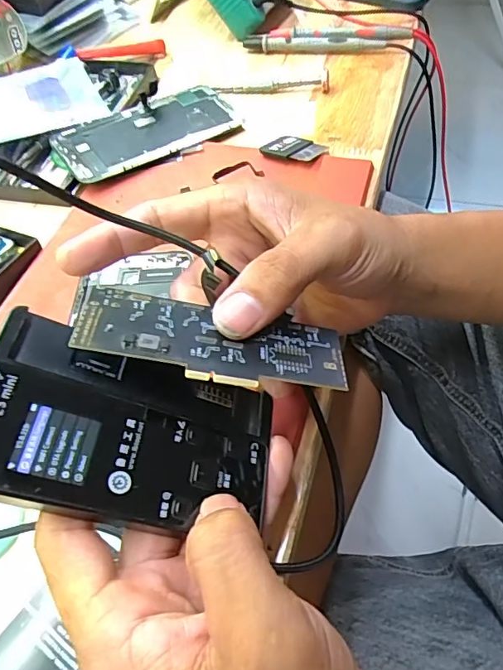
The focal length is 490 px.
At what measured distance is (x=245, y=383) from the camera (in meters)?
0.17

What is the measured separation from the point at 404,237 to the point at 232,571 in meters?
0.17

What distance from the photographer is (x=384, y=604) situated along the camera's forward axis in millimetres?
368

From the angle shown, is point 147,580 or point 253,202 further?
point 253,202

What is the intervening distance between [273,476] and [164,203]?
12.7cm

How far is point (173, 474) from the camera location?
17.4 cm

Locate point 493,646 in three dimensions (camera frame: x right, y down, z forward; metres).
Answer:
(0.167, 0.215, 0.326)

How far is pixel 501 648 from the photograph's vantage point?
324mm

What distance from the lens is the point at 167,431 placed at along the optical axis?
0.593ft

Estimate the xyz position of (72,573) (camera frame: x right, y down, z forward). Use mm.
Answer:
(-54, 72, 149)

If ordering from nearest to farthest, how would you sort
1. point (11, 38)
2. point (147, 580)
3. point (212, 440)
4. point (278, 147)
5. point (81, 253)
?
1. point (147, 580)
2. point (212, 440)
3. point (81, 253)
4. point (278, 147)
5. point (11, 38)

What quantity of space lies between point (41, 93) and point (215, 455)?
1.173 feet

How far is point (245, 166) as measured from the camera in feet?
1.10

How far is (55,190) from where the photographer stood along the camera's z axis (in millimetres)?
185

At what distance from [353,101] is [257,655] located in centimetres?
39.8

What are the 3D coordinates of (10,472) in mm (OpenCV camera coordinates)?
(-73, 42, 151)

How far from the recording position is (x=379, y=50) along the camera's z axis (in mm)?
444

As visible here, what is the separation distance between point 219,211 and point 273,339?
0.07 meters

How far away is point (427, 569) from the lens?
1.427 ft

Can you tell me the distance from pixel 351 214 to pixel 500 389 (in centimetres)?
22.7

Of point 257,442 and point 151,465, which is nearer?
point 151,465

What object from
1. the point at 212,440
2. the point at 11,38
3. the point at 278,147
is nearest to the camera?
the point at 212,440
